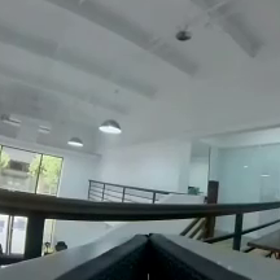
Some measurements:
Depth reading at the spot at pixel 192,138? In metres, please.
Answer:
4.15
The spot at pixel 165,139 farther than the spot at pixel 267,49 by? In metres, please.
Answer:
1.74
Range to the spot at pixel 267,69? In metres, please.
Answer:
3.04
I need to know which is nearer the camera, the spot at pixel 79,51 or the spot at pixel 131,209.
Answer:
spot at pixel 131,209
